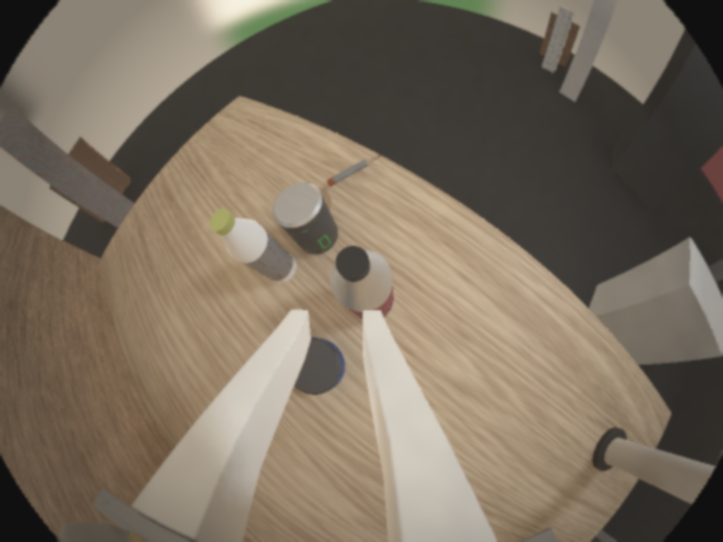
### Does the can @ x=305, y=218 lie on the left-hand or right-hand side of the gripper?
left

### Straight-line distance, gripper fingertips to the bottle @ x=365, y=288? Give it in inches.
5.1 inches

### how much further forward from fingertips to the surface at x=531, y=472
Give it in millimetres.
40 millimetres

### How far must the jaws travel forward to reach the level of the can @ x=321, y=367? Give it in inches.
7.0 inches

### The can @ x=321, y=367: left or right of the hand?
left

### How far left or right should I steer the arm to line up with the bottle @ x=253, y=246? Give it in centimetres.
left: 12.1 centimetres

